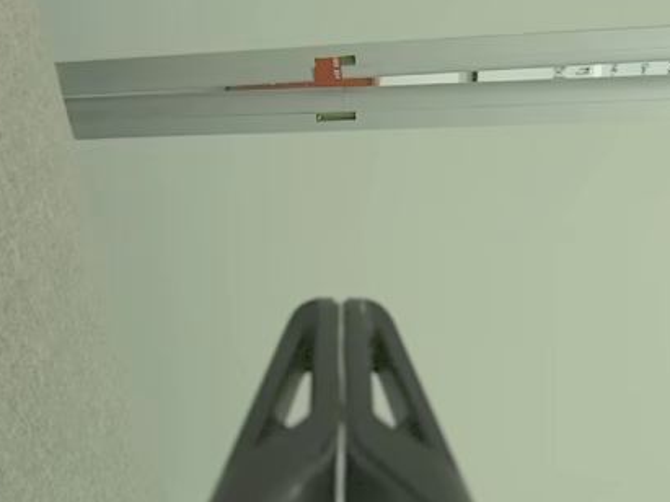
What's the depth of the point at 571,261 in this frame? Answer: approx. 780 millimetres
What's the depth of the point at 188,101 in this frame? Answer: approx. 722 millimetres
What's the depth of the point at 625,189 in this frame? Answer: approx. 743 millimetres
